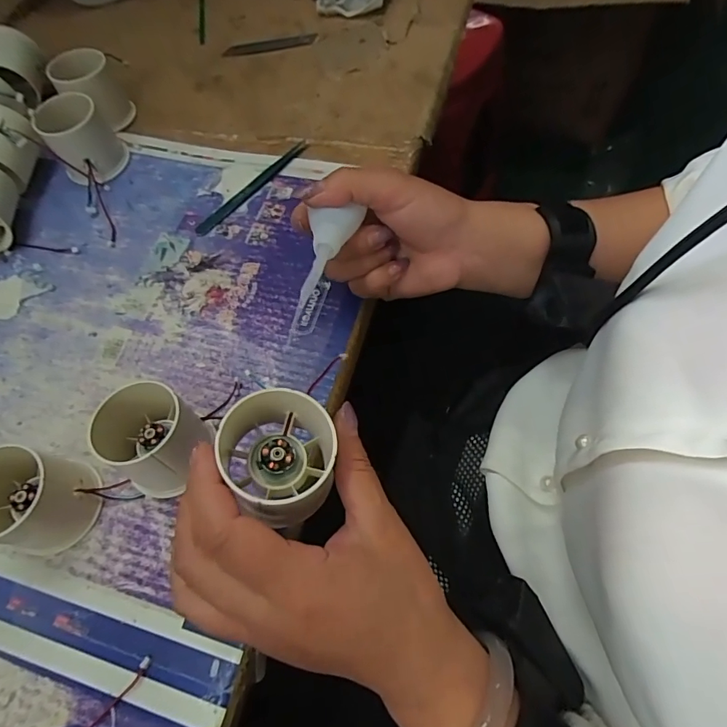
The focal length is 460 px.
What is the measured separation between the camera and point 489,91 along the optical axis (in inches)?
35.28

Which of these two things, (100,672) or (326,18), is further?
(326,18)

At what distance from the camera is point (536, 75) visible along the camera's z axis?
112.7cm

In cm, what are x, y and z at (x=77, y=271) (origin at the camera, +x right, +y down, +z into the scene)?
(-22.7, -7.3, 36.6)

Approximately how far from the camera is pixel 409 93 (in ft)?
1.419

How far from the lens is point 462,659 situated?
0.633 feet

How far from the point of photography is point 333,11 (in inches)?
19.56

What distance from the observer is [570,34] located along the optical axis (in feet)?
3.609

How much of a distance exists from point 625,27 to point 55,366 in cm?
149.4

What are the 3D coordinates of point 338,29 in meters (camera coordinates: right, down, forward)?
(-0.026, -0.354, 0.490)

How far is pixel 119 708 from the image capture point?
23.5 centimetres

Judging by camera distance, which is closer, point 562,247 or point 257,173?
point 562,247

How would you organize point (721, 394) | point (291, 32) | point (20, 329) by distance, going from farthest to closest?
1. point (291, 32)
2. point (20, 329)
3. point (721, 394)

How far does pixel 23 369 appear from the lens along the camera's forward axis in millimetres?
329

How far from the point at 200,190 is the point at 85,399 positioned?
19.8 centimetres

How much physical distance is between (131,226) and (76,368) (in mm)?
132

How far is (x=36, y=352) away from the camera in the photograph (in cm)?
33.5

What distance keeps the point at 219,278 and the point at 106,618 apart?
0.760 feet

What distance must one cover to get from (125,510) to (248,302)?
0.524 ft

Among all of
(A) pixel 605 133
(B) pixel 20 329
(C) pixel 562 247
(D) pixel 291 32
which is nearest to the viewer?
(C) pixel 562 247

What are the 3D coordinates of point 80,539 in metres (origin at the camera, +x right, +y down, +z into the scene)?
(-0.169, 0.105, 0.274)

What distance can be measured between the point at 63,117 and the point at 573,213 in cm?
40.7
